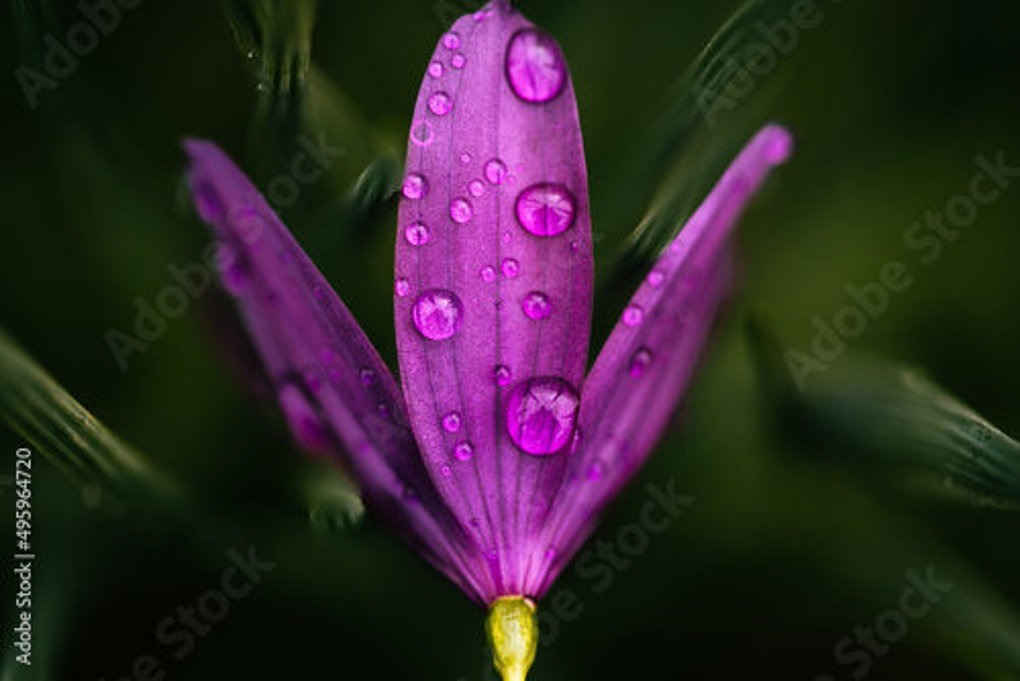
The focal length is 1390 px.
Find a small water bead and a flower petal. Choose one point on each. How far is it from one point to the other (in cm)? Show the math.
Small water bead: at (541, 414), depth ≈ 5.0 cm
Flower petal: at (651, 353), depth ≈ 5.1 cm
Gap across the image ≈ 0.5 cm
Depth gap = 5.1 - 5.0 = 0.1 cm
Total distance = sqrt(gap across the image^2 + depth gap^2) = sqrt(0.5^2 + 0.1^2) = 0.5 cm
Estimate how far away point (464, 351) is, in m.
0.050
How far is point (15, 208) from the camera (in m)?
0.065
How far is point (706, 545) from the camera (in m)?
0.067
